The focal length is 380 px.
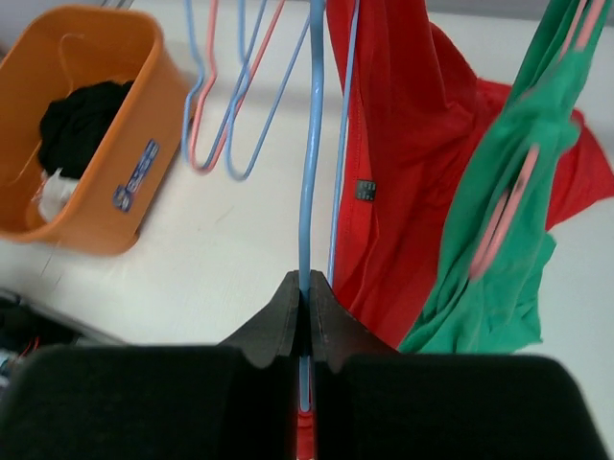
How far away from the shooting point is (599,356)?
1.452 ft

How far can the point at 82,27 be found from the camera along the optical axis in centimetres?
63.1

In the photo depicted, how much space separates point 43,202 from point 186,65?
370mm

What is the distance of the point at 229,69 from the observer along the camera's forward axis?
0.716m

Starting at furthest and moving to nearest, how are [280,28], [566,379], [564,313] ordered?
[280,28], [564,313], [566,379]

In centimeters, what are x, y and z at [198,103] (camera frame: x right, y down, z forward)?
(-20.4, -24.5, 69.2)

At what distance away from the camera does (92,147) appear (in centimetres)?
54.9

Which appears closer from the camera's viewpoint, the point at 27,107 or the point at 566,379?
the point at 566,379

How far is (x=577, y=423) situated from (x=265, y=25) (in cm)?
83.2

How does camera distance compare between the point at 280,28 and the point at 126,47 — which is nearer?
the point at 126,47

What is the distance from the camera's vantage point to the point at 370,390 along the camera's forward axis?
0.102ft

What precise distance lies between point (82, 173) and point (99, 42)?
272mm

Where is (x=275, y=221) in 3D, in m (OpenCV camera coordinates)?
(-0.051, -0.021, 0.590)

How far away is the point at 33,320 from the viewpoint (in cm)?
58.6

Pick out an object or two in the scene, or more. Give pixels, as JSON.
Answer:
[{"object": "blue wire", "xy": [307, 172]}]

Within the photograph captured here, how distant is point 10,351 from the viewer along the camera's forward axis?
576 millimetres

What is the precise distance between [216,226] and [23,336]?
338mm

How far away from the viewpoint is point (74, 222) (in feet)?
1.606
